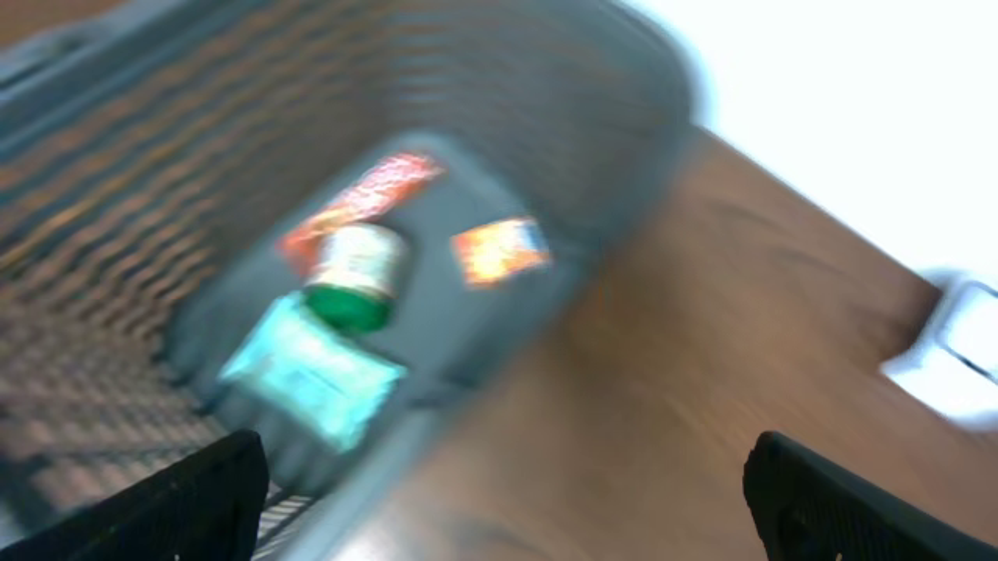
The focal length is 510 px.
Input: Compute the distance along the gripper's forward axis from the finger tips to the jar. Use cm. Round it. Reply in plain English.
Output: Estimated 32 centimetres.
Input: Please report the distance between the fingertips and the teal packet at (312, 374). Use cm. Round it. Reply in plain English.
Output: It's 38 centimetres.
Input: To grab the jar, do I steer left or right? Reply in plain English.
Output: Left, no doubt.
Input: The small orange packet at (499, 250) closer than 22 centimetres to the fingertips?
Output: no
